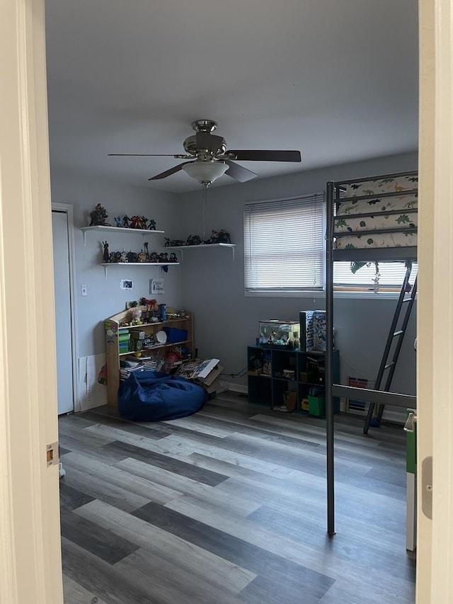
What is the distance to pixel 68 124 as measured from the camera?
3408 mm

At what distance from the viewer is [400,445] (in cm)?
395

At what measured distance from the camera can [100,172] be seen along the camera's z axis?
4945 mm

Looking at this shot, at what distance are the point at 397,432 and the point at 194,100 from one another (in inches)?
129

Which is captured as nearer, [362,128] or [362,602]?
[362,602]

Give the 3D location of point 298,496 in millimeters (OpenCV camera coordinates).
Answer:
(468, 1269, 3078)

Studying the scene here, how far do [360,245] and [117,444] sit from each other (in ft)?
8.93

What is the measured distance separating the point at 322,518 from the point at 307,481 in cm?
49

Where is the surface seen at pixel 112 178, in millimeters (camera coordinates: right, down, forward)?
(-1260, -1366, 5207)

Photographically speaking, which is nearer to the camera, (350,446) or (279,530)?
(279,530)

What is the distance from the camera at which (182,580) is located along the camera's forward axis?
88.7 inches

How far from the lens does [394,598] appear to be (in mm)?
2098

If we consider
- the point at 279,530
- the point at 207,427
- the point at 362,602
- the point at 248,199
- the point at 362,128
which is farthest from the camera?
the point at 248,199

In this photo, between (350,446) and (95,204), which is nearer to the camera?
(350,446)

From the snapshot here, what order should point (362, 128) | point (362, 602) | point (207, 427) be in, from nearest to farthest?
point (362, 602) → point (362, 128) → point (207, 427)

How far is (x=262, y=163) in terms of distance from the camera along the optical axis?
4.61 m

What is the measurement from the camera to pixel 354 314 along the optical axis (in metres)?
4.79

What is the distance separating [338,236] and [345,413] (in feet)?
8.90

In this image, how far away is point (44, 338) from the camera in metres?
1.08

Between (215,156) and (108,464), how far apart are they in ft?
7.98

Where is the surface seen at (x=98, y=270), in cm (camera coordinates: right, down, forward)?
(-143, -35, 526)

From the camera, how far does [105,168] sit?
15.7ft

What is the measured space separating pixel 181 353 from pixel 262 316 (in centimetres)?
118
